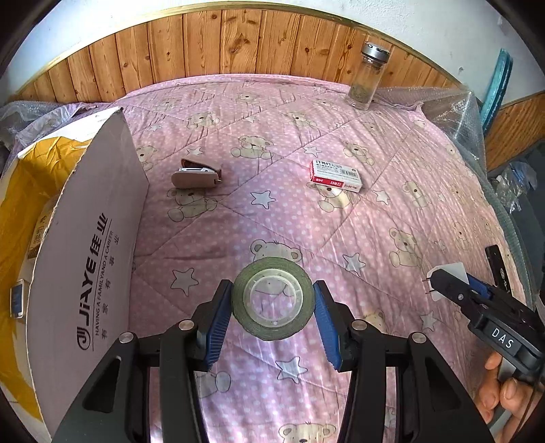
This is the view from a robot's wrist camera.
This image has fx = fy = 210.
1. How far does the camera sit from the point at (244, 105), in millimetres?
361 millimetres.
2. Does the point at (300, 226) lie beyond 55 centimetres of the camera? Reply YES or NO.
NO.
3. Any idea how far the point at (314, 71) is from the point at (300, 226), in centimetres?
48.0 centimetres.
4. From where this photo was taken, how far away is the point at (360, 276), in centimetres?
20.8 centimetres.
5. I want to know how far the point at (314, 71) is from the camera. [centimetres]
43.6 centimetres.
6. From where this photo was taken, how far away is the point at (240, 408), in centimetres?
13.2 centimetres.
